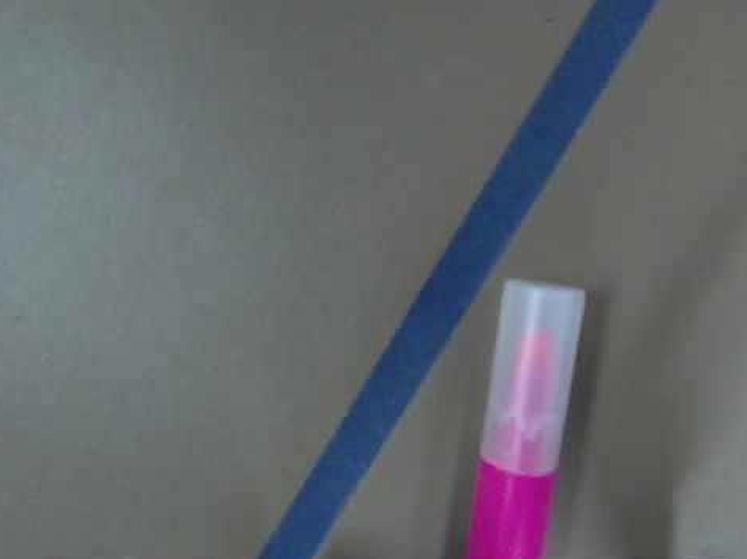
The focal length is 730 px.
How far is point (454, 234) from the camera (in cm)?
14.6
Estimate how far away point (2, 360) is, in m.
0.16
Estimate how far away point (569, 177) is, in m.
0.14
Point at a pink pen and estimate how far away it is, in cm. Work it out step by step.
Position in the image: (540, 316)
Edges: (476, 492), (549, 504)
Size in pixels = sqrt((549 - 476)**2 + (504 - 492)**2) = 74 px
Physical size ~ 1.5 cm
Distance from the camera = focal length * physical size / size in pixels = 730 * 1.5 / 74 = 14.8 cm
